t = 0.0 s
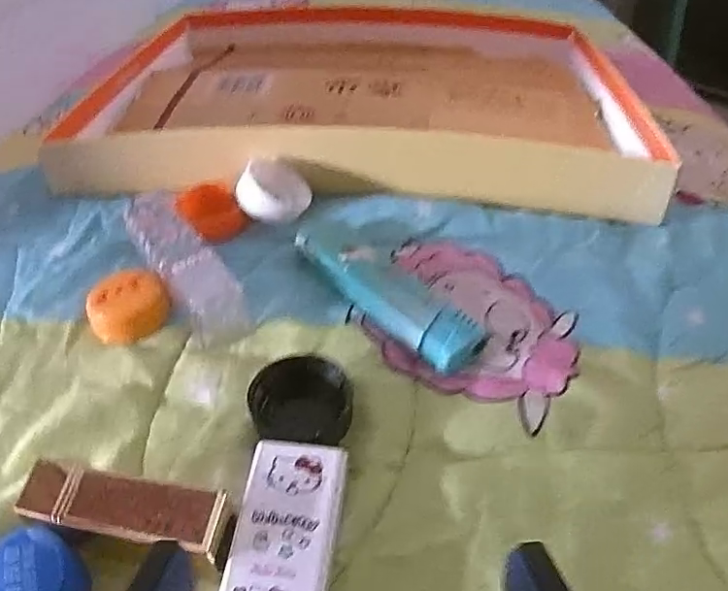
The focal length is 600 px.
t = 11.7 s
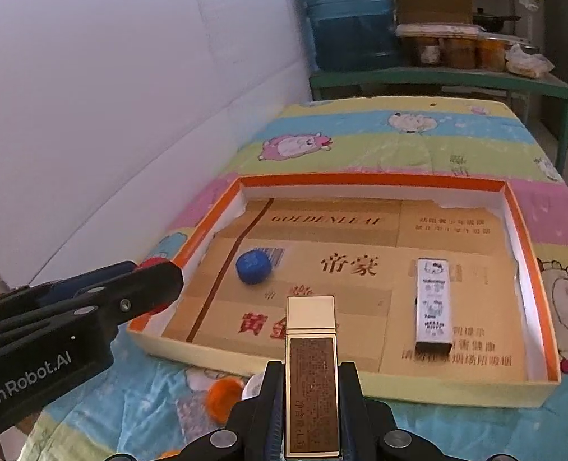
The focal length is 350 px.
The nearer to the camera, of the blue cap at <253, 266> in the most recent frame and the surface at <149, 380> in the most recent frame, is the surface at <149, 380> in the most recent frame.
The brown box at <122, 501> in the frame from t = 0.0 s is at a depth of 13.6 centimetres.
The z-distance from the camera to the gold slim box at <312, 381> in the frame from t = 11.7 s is 10.6 centimetres.
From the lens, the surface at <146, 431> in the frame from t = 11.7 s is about 20.1 centimetres away.
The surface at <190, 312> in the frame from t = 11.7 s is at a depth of 28.6 centimetres.
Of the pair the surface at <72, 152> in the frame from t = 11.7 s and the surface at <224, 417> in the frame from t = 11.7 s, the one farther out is the surface at <72, 152> in the frame from t = 11.7 s.
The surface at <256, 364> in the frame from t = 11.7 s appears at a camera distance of 20.6 centimetres.
